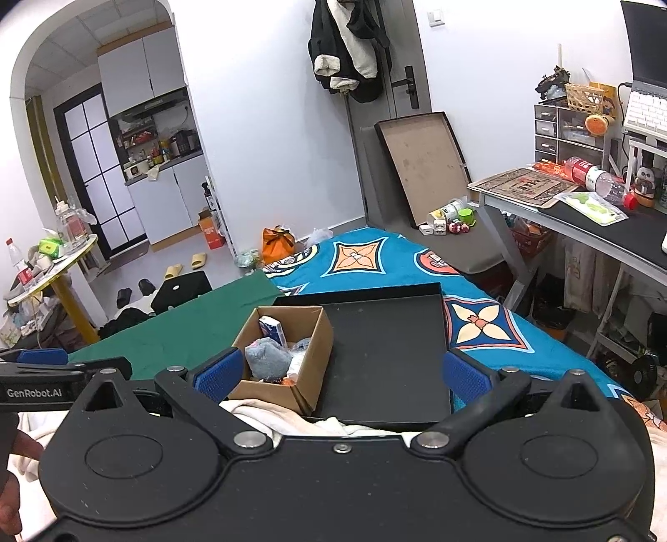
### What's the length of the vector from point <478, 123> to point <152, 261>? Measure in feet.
9.1 feet

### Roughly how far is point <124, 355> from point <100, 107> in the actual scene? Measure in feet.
10.1 feet

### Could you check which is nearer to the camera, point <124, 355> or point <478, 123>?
Point <124, 355>

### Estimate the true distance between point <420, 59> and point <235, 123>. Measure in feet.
3.5 feet

